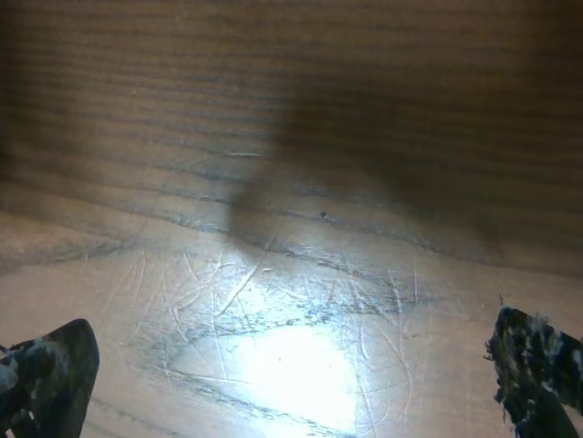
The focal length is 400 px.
What's the camera depth reading for the spot at <169, 316>?
Answer:
151 mm
Give me the range from the camera to the spot at <332, 232>.
Answer:
133 mm
The spot at <260, 256> is how far from the camera?
Answer:
139 mm
Distance of the spot at <396, 285> from the lens?
Answer:
132 mm
How far is the spot at <303, 352> from where the picture was taken?
Answer:
143 mm
